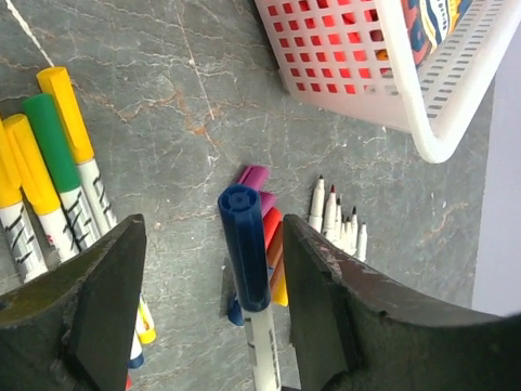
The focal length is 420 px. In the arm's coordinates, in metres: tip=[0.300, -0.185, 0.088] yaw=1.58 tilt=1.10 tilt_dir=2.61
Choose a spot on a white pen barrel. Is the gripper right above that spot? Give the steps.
White pen barrel: at (23, 243)
Where the gripper would land: (111, 210)
Offset right in the picture: about -0.039 m
Offset up in the picture: about -0.011 m
Picture right, in the arm's axes = (cos(yaw), sin(yaw)) = (cos(1.58), sin(1.58)) = (-0.009, 1.000)
Picture up, in the arm's axes = (-sin(yaw), cos(yaw)) = (-1.000, -0.009)
Move = offset right * picture right + offset up * picture up = -0.039 * (-0.009, 1.000) + (-0.011) * (-1.000, -0.009) = (0.011, -0.039) m
New position = tip + move = (0.300, -0.185) + (0.011, -0.039) = (0.311, -0.224) m
Distance to move = sqrt(0.011^2 + (-0.039)^2) = 0.041 m
Lined up (within 0.02 m)? 0.041 >= 0.02, so no
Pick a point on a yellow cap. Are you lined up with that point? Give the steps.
Yellow cap: at (37, 185)
Where the gripper would land: (111, 210)
Offset right in the picture: about -0.034 m
Offset up in the picture: about 0.012 m
Picture right, in the arm's axes = (cos(yaw), sin(yaw)) = (cos(1.58), sin(1.58)) = (-0.009, 1.000)
Picture up, in the arm's axes = (-sin(yaw), cos(yaw)) = (-1.000, -0.009)
Move = offset right * picture right + offset up * picture up = -0.034 * (-0.009, 1.000) + 0.012 * (-1.000, -0.009) = (-0.012, -0.034) m
New position = tip + move = (0.300, -0.185) + (-0.012, -0.034) = (0.288, -0.219) m
Distance to move = sqrt((-0.012)^2 + (-0.034)^2) = 0.036 m
Lined up (within 0.02 m)? 0.036 >= 0.02, so no
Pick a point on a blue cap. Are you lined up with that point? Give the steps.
Blue cap: at (239, 201)
Where the gripper would land: (111, 210)
Offset right in the picture: about -0.013 m, ignoring height (the point only appears right of the landing spot because of the viewpoint)
Offset up in the picture: about 0.010 m
Picture right, in the arm's axes = (cos(yaw), sin(yaw)) = (cos(1.58), sin(1.58)) = (-0.009, 1.000)
Picture up, in the arm's axes = (-sin(yaw), cos(yaw)) = (-1.000, -0.009)
Move = offset right * picture right + offset up * picture up = -0.013 * (-0.009, 1.000) + 0.010 * (-1.000, -0.009) = (-0.010, -0.013) m
New position = tip + move = (0.300, -0.185) + (-0.010, -0.013) = (0.290, -0.198) m
Distance to move = sqrt((-0.010)^2 + (-0.013)^2) = 0.016 m
Lined up (within 0.02 m)? 0.016 < 0.02, so yes
